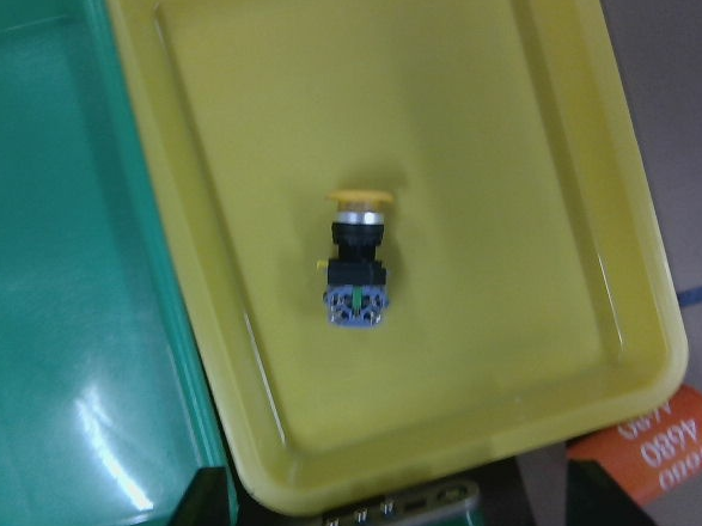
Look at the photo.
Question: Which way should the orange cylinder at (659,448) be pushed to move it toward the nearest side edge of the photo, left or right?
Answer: right

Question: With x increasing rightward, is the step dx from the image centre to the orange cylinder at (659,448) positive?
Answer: yes

